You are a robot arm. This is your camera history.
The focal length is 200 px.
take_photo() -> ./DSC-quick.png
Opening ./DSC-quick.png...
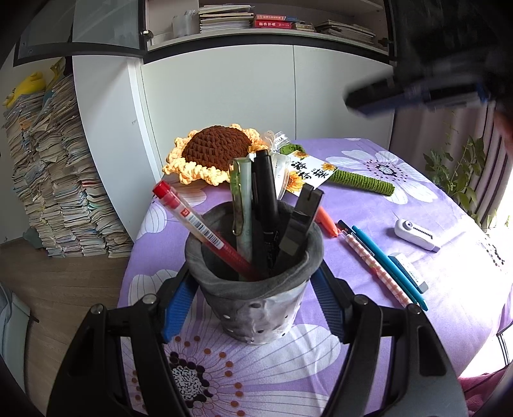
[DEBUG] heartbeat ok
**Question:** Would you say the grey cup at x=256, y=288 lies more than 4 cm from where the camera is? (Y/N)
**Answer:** Y

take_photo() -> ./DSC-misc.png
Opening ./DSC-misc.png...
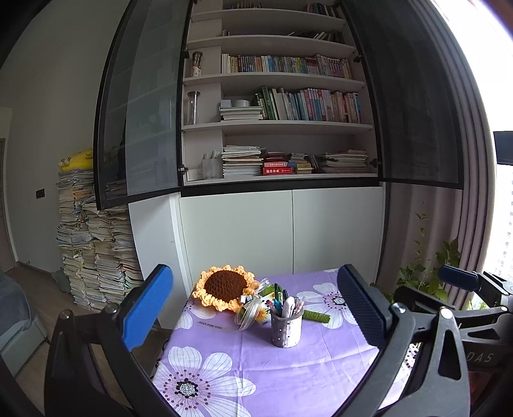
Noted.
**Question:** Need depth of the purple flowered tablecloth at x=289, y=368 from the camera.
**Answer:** About 30.4 cm

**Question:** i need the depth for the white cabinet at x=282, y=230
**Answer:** About 90.5 cm

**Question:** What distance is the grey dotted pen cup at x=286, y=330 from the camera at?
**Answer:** About 35.8 cm

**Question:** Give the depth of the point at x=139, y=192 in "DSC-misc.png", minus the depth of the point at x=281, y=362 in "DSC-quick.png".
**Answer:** 41.5 cm

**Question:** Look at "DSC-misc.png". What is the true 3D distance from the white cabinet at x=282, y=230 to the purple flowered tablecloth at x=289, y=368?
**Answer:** About 64.6 cm

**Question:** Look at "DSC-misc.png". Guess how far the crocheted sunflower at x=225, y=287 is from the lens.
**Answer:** About 53.9 cm

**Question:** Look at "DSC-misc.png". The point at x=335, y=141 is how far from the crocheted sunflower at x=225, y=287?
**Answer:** About 108.5 cm

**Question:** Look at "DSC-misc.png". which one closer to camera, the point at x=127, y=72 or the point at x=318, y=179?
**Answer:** The point at x=127, y=72

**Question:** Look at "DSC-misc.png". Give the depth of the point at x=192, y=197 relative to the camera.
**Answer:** About 85.8 cm

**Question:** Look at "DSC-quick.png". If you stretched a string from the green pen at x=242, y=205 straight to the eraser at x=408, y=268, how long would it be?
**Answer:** About 19.5 cm

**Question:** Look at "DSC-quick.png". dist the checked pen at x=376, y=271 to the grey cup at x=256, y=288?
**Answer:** About 15.9 cm

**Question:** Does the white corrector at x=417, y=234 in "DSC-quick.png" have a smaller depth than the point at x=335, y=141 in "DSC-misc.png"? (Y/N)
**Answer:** Y

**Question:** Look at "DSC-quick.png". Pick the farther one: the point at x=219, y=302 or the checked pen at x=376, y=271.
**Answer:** The checked pen at x=376, y=271

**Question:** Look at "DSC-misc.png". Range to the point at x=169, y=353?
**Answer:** About 33.2 cm

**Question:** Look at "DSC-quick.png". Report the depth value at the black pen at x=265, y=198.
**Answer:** About 11.0 cm

